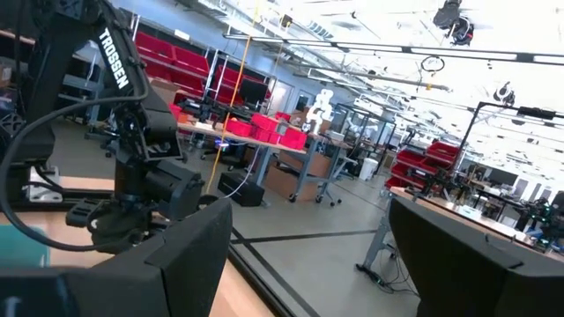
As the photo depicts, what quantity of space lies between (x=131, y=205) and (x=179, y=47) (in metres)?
4.351

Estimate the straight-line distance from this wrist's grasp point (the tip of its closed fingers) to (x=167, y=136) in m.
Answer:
0.350

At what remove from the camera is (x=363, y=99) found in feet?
17.446

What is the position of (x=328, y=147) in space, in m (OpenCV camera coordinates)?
(0.660, -0.173, 4.211)

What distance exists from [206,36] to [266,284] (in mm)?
4946

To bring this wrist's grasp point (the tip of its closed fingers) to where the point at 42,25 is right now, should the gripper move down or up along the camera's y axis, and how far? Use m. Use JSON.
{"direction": "up", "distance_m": 0.222}

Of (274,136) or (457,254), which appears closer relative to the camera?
(457,254)

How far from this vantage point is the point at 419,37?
4133 millimetres

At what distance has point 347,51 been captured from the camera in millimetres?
4887

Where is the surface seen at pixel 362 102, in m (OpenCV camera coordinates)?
(1.497, -1.073, 5.372)

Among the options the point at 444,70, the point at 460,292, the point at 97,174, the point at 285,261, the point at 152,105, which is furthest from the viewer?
the point at 444,70

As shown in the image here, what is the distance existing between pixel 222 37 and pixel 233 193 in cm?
306.9

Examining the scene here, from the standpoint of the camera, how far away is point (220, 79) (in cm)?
463.1

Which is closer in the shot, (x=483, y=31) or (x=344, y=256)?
(x=344, y=256)

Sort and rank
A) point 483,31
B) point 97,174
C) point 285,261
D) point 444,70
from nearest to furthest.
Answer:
point 285,261
point 97,174
point 483,31
point 444,70

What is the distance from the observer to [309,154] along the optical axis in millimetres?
3786

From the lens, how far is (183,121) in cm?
254.6

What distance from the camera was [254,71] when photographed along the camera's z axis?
5.019 meters

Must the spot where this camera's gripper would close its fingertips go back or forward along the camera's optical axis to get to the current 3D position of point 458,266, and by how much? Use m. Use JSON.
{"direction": "back", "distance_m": 0.040}

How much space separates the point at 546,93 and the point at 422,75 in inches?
64.37

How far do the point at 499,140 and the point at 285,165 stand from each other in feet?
9.842

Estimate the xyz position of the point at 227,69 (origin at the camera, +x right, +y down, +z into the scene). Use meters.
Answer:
(-0.944, -1.521, 4.781)

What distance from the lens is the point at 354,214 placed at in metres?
4.317

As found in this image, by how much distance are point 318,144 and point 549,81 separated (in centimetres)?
316.7

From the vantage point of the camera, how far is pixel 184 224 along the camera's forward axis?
7.9 centimetres

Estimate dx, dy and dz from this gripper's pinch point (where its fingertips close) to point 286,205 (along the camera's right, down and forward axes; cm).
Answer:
(3.1, 58.7, 359.0)

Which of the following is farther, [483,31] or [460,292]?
[483,31]
